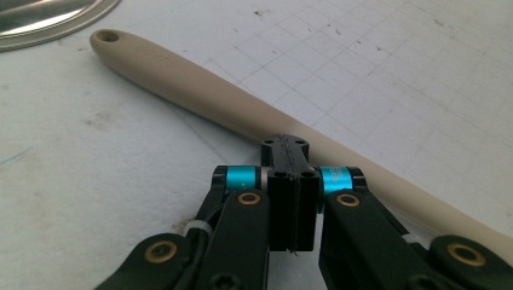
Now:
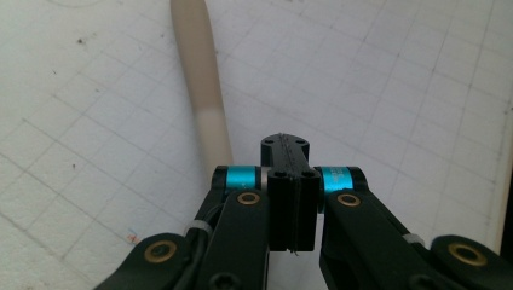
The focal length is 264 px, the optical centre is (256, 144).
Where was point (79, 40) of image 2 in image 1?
[255, 12]
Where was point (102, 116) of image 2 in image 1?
[280, 73]
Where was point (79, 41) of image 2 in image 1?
[255, 13]
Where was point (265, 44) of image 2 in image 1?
[424, 52]
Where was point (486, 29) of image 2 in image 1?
out of view
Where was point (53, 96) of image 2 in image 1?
[235, 47]
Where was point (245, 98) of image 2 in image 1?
[412, 91]
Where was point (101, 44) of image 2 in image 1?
[275, 18]
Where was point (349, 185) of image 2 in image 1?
on the gripper
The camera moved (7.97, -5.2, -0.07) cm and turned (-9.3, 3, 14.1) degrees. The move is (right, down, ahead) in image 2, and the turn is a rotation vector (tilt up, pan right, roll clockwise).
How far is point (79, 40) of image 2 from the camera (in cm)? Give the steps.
Same point in image 1: (255, 12)
Lens distortion: small
Without the rotation = (255, 12) rotated by (9.3, -3, -14.1) degrees = (199, -41)
Shift in x = 199 - 79 = 120 px
Pixels from centre = 199 - 256 = -57 px
Depth = (focal length · move right - pixels from centre · move ahead) / shift = (264 · 7.97 - (-57) · (-0.07)) / 120 = (2104.08 - 3.99) / 120 = 2100.09 / 120 = 17.5 cm
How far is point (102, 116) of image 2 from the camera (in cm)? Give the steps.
Same point in image 1: (280, 73)
Lens distortion: small
Without the rotation = (280, 73) rotated by (9.3, -3, -14.1) degrees = (243, 23)
Shift in x = 243 - 102 = 141 px
Pixels from centre = 243 - 256 = -13 px
Depth = (focal length · move right - pixels from centre · move ahead) / shift = (264 · 7.97 - (-13) · (-0.07)) / 141 = (2104.08 - 0.91) / 141 = 2103.17 / 141 = 14.9 cm
